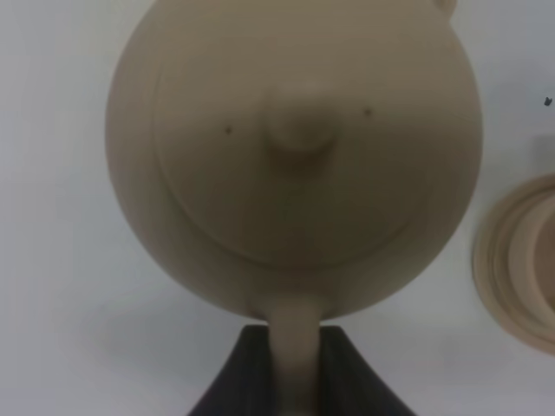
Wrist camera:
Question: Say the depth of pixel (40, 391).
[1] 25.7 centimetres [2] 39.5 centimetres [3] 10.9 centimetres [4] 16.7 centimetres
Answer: 1

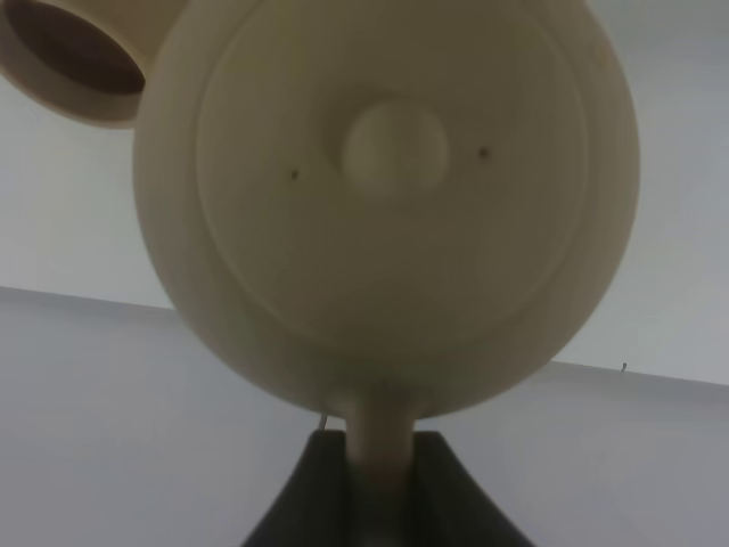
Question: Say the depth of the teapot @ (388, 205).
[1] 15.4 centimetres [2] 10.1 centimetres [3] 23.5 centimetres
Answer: 2

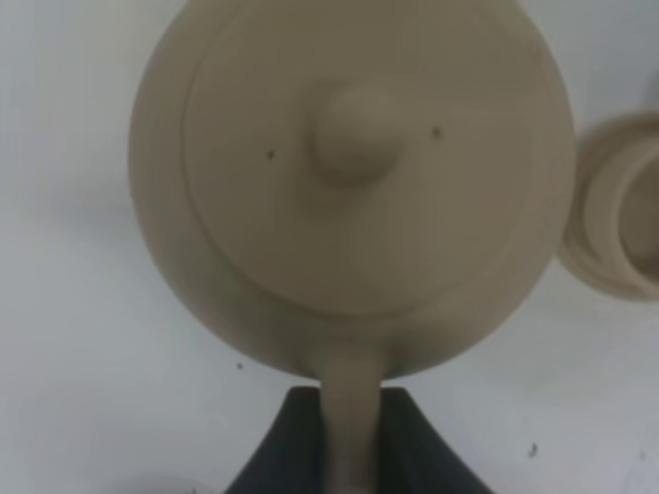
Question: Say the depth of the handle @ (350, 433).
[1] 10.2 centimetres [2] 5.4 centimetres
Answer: 1

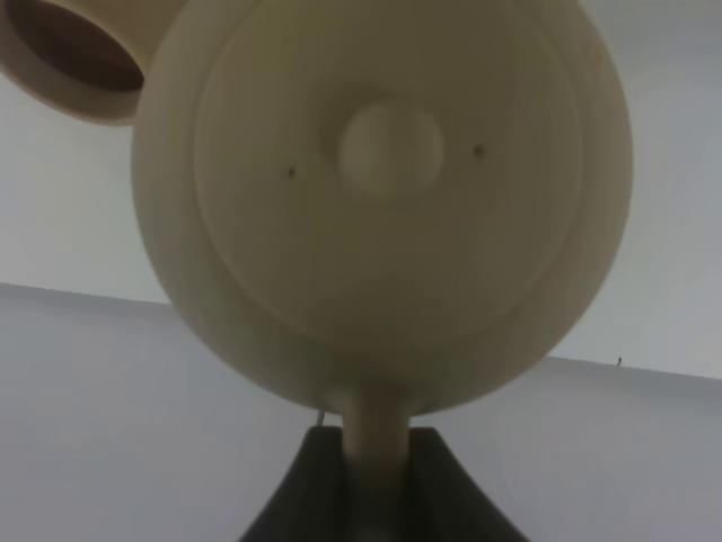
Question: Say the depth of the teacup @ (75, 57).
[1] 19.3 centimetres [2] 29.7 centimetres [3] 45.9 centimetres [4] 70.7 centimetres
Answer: 1

